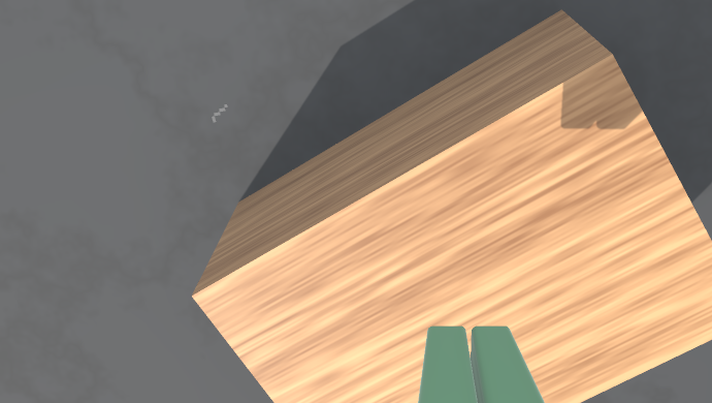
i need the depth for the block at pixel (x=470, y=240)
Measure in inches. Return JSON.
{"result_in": 5.9}
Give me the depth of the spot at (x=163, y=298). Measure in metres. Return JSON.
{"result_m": 0.211}
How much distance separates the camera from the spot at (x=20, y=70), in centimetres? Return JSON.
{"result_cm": 19.1}
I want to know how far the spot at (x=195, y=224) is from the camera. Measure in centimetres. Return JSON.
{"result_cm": 20.3}
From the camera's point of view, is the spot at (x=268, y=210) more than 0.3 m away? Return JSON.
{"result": false}
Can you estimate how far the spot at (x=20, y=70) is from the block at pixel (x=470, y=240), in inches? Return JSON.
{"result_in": 4.4}
